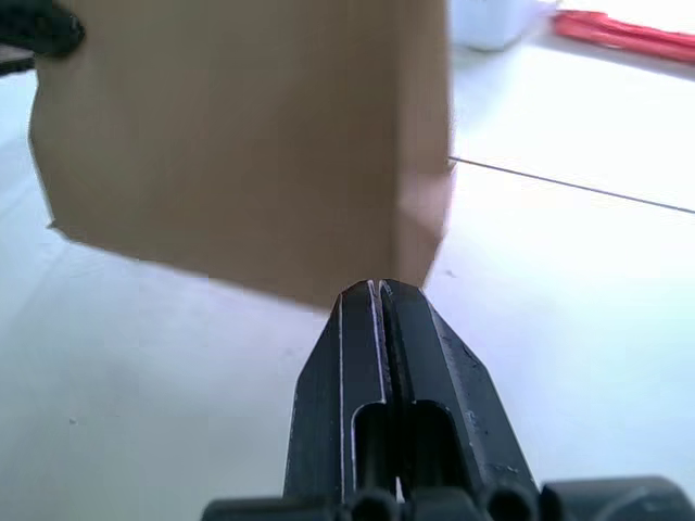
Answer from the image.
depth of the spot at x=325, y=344 about 7.4 cm
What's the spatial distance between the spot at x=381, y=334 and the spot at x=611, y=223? about 23.6 cm
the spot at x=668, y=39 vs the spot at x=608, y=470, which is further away the spot at x=668, y=39
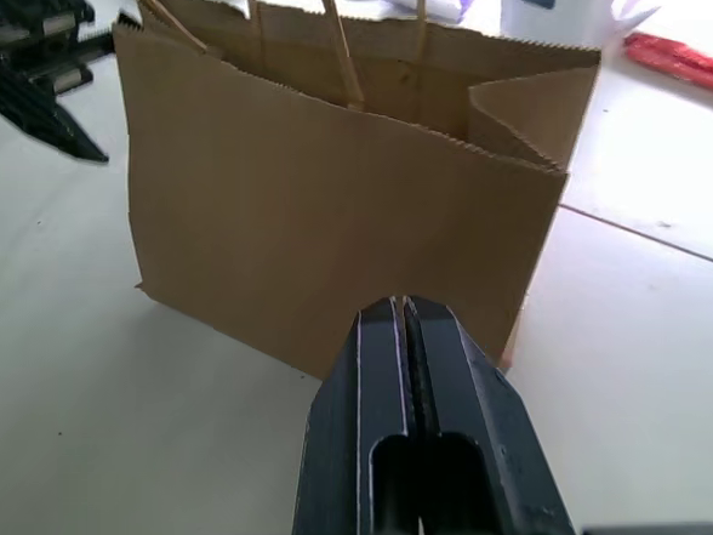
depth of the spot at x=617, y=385 about 23.6 cm
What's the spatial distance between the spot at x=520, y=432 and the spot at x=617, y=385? about 20.9 cm
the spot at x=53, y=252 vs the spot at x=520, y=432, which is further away the spot at x=53, y=252
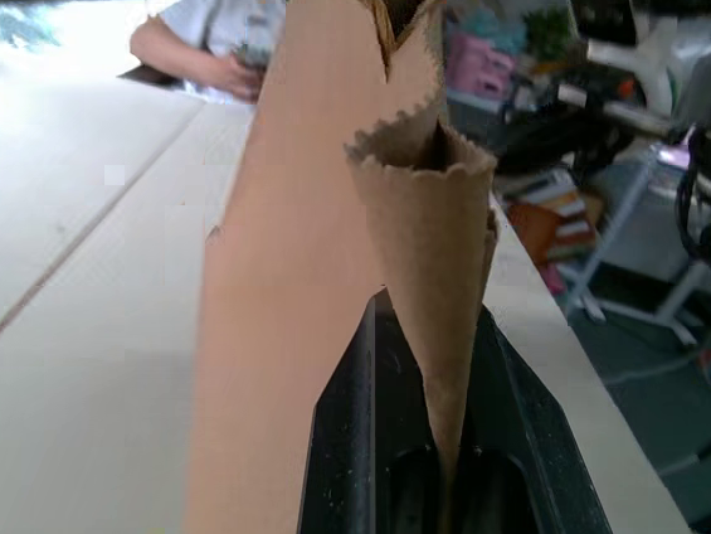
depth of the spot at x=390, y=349 about 6.9 cm
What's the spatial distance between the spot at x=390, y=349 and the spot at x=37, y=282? about 29.6 cm
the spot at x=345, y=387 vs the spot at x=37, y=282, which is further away the spot at x=37, y=282
